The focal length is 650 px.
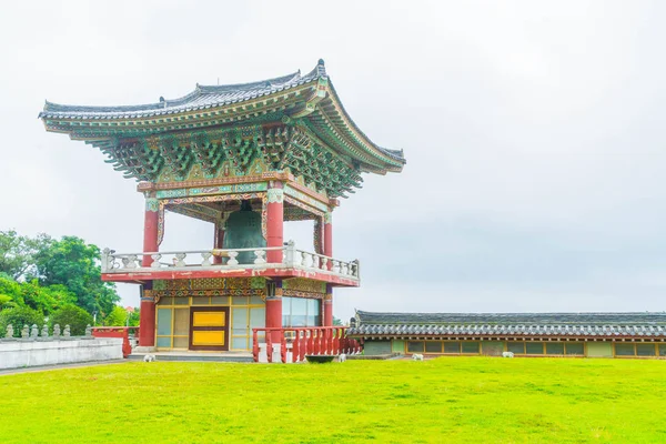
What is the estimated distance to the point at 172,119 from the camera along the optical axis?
2483cm

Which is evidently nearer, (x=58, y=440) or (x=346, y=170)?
(x=58, y=440)

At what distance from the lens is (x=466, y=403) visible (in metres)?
10.8

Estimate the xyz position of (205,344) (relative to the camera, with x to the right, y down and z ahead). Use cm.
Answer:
(-500, 483, 2573)

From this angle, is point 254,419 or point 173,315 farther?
point 173,315

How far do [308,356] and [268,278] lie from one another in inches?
222

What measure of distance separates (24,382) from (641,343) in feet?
69.4

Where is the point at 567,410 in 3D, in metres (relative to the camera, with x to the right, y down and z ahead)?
(3.70, 2.97, 10.31)

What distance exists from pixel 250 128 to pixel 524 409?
17.4 m

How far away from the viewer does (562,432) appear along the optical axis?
8688 millimetres

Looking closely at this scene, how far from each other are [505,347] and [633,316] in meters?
5.05

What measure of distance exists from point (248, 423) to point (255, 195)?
1687cm

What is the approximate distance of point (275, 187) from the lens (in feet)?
83.5

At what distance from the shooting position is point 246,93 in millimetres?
28750

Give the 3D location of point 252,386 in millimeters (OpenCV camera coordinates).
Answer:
(-1661, 3402, 13500)

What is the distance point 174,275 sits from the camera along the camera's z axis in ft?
81.0

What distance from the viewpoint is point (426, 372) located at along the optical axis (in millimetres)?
15477

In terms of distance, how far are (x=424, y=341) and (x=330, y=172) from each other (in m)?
8.77

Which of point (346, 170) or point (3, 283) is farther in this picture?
point (3, 283)

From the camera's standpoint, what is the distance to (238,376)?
15.5 metres

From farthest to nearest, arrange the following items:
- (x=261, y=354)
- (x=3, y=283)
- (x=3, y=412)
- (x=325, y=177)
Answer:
(x=3, y=283)
(x=325, y=177)
(x=261, y=354)
(x=3, y=412)

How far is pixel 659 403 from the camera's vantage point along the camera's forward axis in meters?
10.9

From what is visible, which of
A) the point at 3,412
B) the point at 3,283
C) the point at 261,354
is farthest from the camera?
the point at 3,283
